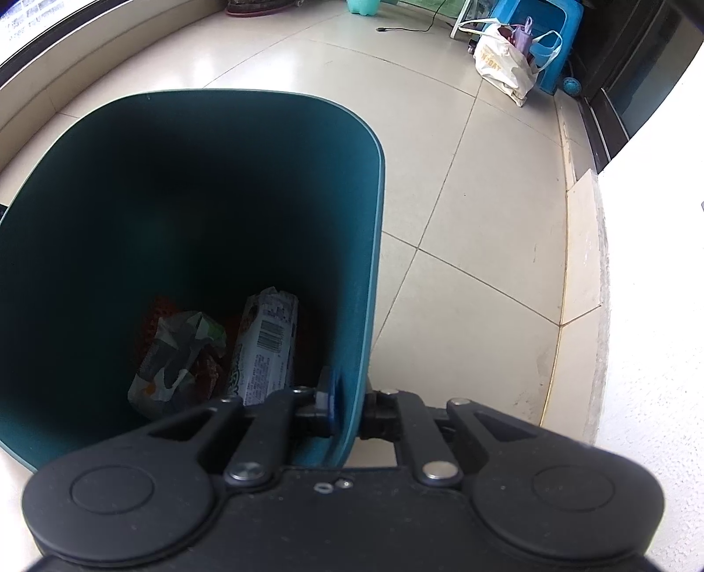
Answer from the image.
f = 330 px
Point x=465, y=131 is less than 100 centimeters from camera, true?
Yes.
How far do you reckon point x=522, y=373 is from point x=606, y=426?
15.7 centimeters.
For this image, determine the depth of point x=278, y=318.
33.2 centimeters.
